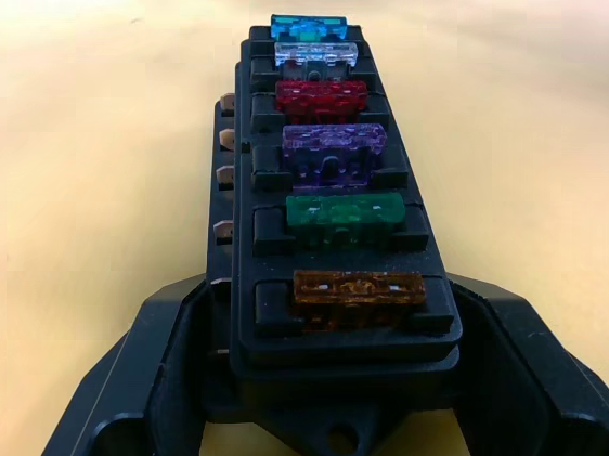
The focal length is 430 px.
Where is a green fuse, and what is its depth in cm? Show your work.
Location: (323, 221)
Opposite edges: (288, 223), (404, 219)
Apparent span = sqrt((404 - 288)^2 + (223 - 219)^2) = 116 px
Real span: about 2.1 cm
Depth = focal length * real span / apparent span = 430 * 2.1 / 116 = 7.8 cm
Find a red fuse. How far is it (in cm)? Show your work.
Location: (309, 102)
Opposite edges: (276, 102), (365, 103)
Apparent span = sqrt((365 - 276)^2 + (103 - 102)^2) = 89 px
Real span: about 2.2 cm
Depth = focal length * real span / apparent span = 430 * 2.2 / 89 = 10.6 cm
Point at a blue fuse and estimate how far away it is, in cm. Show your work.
Location: (299, 28)
Opposite edges: (271, 27), (345, 30)
Apparent span = sqrt((345 - 271)^2 + (30 - 27)^2) = 74 px
Real span: about 2.2 cm
Depth = focal length * real span / apparent span = 430 * 2.2 / 74 = 12.8 cm
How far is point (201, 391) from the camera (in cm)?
7.8
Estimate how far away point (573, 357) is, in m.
0.06
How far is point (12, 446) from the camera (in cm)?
8.4
